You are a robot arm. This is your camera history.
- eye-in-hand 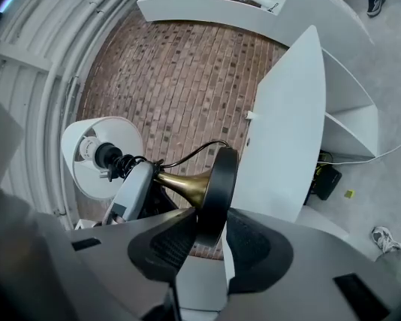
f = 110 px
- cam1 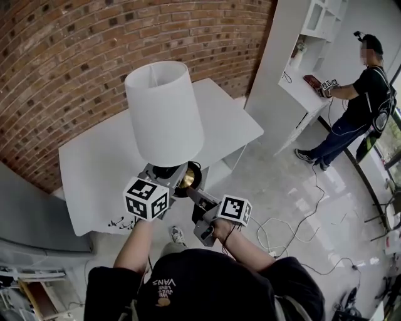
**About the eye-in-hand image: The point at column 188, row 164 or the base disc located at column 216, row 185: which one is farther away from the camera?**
the point at column 188, row 164

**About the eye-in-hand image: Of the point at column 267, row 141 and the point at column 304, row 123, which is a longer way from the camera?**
the point at column 267, row 141

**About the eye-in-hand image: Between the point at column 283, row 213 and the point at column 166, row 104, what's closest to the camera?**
the point at column 283, row 213

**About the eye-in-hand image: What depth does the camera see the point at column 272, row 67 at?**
26.4 inches

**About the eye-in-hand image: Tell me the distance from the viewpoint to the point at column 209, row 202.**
4.0 inches

